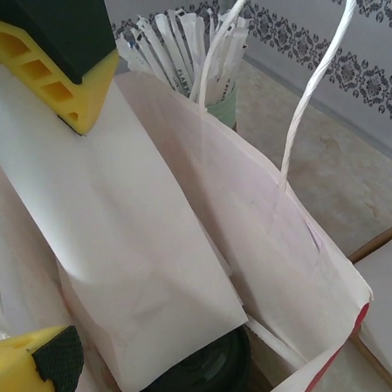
L/R offset to the folded white paper sheet at (117,237) from the tips? Give it in centimetres. Left by 7.0 centimetres.
In the direction the gripper is pointing, how far off is the folded white paper sheet at (117,237)? Give it in centimetres. About 9.3 centimetres.
